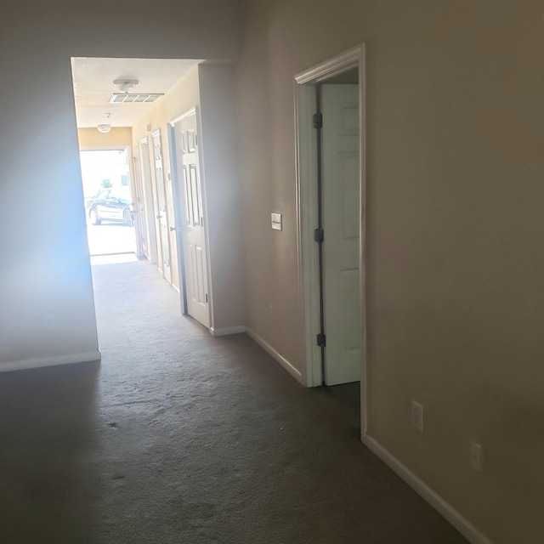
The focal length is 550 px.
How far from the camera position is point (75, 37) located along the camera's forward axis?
4.21 m

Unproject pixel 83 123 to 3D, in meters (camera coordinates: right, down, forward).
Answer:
(-3.11, -2.45, 9.13)

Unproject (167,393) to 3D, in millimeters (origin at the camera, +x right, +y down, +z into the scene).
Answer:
(-735, 855, 3906)

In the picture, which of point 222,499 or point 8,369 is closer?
point 222,499

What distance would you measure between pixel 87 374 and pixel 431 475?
286 cm

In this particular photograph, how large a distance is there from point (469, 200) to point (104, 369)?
335cm

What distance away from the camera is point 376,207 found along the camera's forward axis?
2748 mm

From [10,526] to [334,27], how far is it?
9.65 ft

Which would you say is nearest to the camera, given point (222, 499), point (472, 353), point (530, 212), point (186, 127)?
point (530, 212)

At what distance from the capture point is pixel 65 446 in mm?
3188

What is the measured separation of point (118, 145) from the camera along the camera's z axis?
10.5 m

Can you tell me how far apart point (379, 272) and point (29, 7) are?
10.8 feet

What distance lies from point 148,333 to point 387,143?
11.5 ft

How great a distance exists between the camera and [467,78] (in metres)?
2.04

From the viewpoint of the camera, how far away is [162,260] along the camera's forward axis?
8320 mm

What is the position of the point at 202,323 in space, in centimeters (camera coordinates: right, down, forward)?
(-70, 52, 561)

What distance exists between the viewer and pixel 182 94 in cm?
555

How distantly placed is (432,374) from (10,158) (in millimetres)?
3524

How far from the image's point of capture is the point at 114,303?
22.0 ft

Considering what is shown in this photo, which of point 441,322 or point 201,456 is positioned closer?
point 441,322

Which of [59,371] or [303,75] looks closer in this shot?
[303,75]

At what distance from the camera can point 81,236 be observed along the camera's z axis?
14.8ft

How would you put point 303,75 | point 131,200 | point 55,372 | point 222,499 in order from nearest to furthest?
point 222,499
point 303,75
point 55,372
point 131,200
